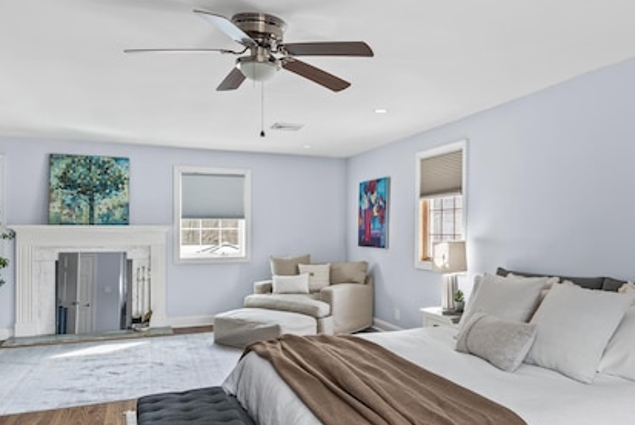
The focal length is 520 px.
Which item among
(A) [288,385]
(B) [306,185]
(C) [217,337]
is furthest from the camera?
(B) [306,185]

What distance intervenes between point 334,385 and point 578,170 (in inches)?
97.1

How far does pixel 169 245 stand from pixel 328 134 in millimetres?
2779

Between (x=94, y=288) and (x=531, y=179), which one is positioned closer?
(x=531, y=179)

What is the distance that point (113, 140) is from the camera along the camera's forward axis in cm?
691

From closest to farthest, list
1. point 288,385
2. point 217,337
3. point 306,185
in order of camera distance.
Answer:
point 288,385, point 217,337, point 306,185

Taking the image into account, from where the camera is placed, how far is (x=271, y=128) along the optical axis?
590 centimetres

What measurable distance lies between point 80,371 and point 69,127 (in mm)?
2581

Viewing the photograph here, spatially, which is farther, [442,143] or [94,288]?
[94,288]

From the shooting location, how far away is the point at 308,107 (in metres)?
4.86

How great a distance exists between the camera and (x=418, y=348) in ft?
10.1

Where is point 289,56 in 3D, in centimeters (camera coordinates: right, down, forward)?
(-14, -85, 297)

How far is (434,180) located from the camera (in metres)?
5.53

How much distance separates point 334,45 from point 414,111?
239 centimetres

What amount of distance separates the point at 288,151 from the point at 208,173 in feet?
3.74

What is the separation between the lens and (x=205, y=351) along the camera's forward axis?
581cm

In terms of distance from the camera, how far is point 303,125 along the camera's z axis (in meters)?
5.67

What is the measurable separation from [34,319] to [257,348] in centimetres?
478

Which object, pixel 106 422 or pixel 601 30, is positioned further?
pixel 106 422

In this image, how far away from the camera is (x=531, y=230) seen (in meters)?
4.04

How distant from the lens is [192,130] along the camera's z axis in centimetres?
609

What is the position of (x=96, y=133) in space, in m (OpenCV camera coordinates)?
(-2.47, -0.88, 6.36)

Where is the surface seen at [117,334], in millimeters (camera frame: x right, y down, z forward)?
(-2421, 1515, 6709)
